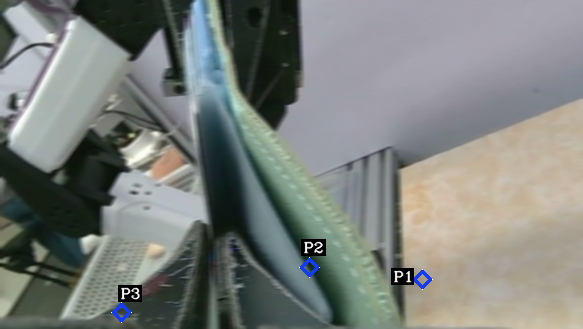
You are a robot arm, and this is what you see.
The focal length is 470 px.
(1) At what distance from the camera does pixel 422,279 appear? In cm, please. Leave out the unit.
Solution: 56.8
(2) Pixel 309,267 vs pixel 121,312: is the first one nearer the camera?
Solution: no
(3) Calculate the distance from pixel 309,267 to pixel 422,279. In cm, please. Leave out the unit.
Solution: 48.6
